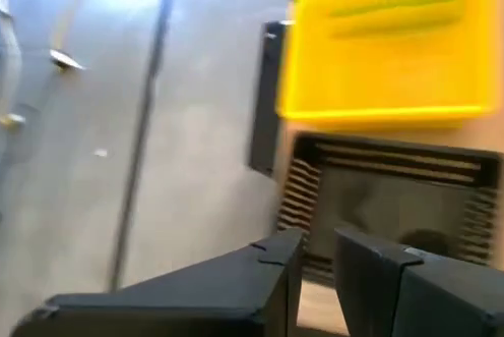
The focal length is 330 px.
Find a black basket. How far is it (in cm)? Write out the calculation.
Location: (418, 172)
Edge pixels: (280, 204), (495, 227)
Apparent span = √((495 - 280)² + (227 - 204)²) = 216 px
Actual span ≈ 16.1 cm
Depth = focal length · actual span / apparent span = 330 · 16.1 / 216 = 24.6 cm
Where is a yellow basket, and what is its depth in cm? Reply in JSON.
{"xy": [408, 74], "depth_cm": 29.9}
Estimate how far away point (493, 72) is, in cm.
22.2
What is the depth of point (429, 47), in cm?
29.6
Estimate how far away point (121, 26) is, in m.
2.02
